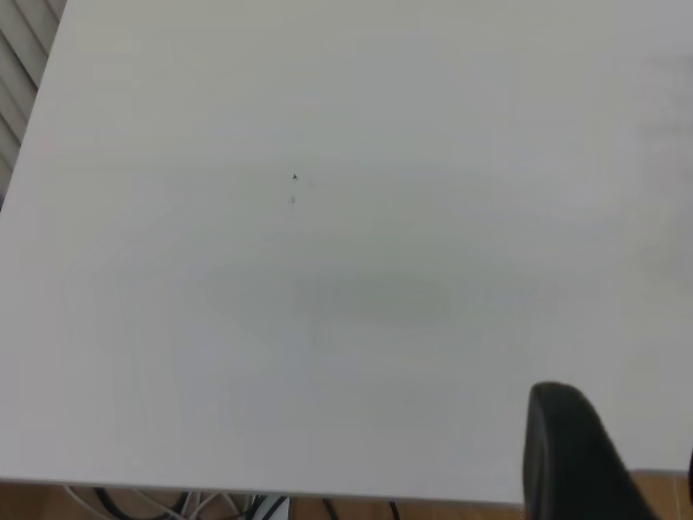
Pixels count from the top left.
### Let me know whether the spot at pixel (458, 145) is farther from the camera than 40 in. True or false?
false

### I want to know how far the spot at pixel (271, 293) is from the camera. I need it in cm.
Roughly 51.0 cm.

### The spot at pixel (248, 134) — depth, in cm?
Somewhere near 57.6 cm.

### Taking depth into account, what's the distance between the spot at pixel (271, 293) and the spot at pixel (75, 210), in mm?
About 165 mm.

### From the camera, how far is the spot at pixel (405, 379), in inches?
Approximately 18.8 in.

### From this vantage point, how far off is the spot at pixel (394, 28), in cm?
The spot at pixel (394, 28) sits about 62.2 cm away.

